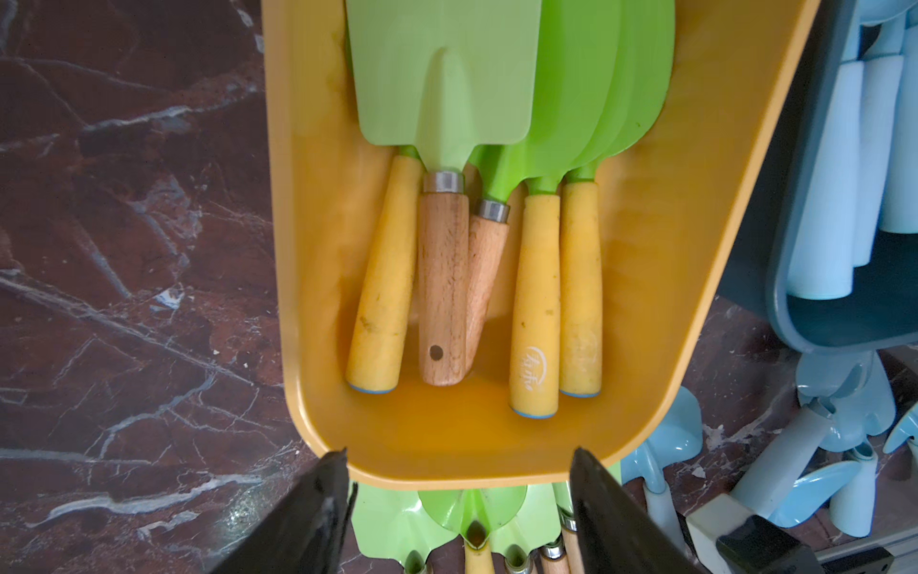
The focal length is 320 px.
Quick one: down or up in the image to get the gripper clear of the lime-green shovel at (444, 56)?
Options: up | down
down
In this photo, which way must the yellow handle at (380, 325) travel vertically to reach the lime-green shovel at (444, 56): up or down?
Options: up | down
up
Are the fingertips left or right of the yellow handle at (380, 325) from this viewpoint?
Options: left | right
right
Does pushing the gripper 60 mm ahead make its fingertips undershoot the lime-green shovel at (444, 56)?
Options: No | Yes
Yes
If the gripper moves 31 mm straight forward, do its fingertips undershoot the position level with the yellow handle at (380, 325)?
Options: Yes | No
Yes
